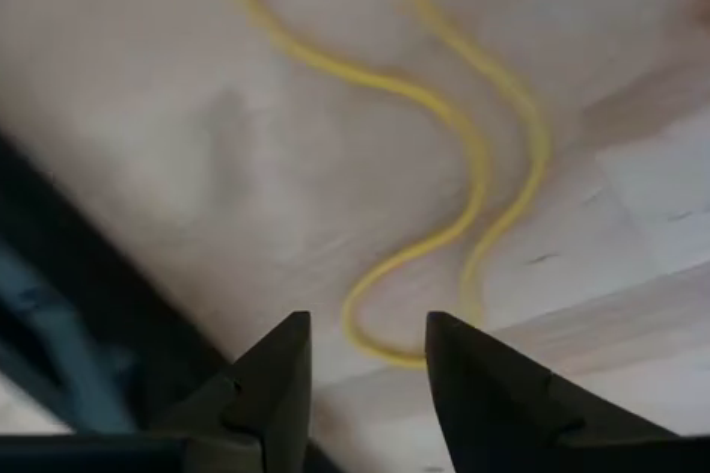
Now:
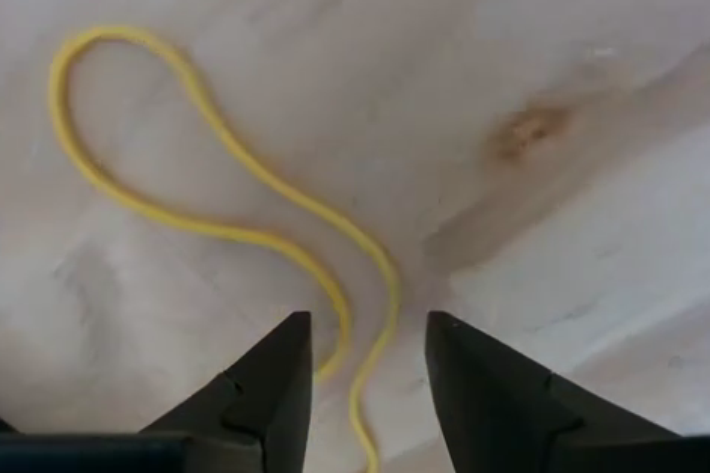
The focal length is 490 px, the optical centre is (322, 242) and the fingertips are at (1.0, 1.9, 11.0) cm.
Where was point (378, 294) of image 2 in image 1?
[521, 161]
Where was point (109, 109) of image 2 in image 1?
out of view
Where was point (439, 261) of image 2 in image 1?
[596, 132]
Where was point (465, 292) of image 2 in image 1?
[613, 169]
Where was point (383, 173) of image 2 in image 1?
[562, 28]
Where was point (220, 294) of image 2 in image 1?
[351, 144]
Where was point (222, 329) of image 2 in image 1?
[343, 177]
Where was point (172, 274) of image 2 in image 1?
[307, 122]
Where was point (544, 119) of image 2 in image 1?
out of view
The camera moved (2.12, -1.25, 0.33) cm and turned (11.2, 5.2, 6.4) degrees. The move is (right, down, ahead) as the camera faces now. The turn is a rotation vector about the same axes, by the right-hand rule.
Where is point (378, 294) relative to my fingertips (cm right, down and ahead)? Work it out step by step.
In image 1: (521, 161)
Lens distortion: small
Without the rotation = (521, 161) rotated by (-11.2, -5.2, -6.4) degrees = (464, 240)
Disparity in x = 464 − 378 = 86 px
Pixels from centre = 464 − 322 = 142 px
Depth = (focal length × move right − pixels from centre × move ahead) / disparity = (490 × 2.12 − 142 × 0.33) / 86 = (1038.8 − 46.86) / 86 = 991.94 / 86 = 11.5 cm
Right of the camera = (x − centre x) × depth / focal length = (378 − 322) × 11.5 / 490 = 1.3 cm
Down from the camera = (y − centre y) × depth / focal length = (294 − 242) × 11.5 / 490 = 1.2 cm
Offset = (right, down, depth) − fingertips = (1.3, 1.2, 11.5) − (1.0, 1.9, 11.0) = (0.3, -0.7, 0.5) cm
Between the fingers? maybe
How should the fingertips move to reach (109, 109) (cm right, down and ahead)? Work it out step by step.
In image 1: out of view, so can't triangulate
Depth by eye ≈ 10.5 cm
Right of the camera = (x − centre x) × depth / focal length = (109 − 322) × 10.5 / 490 = -4.6 cm
Down from the camera = (y − centre y) × depth / focal length = (109 − 242) × 10.5 / 490 = -2.9 cm
Offset = (right, down, depth) − fingertips = (-4.6, -2.9, 10.5) − (1.0, 1.9, 11.0) = (-5.6, -4.8, -0.5) cm
Between the fingers? no
